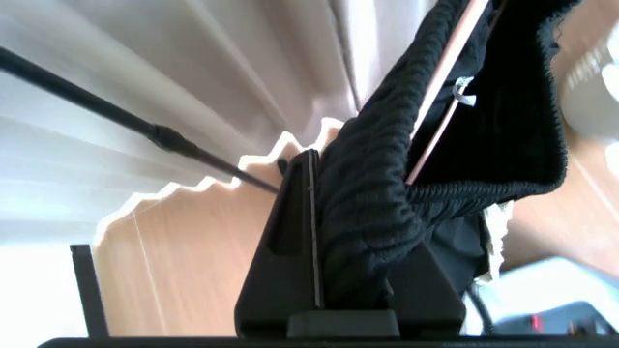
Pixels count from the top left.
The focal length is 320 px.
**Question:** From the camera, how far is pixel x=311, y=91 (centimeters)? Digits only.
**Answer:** 95

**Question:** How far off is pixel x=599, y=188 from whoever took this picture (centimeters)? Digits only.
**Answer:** 99

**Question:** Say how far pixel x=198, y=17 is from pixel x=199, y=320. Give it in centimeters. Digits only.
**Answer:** 116

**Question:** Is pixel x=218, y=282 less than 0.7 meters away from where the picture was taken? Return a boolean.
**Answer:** false

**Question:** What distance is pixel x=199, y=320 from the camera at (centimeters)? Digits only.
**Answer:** 127

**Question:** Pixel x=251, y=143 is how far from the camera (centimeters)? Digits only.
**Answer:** 108

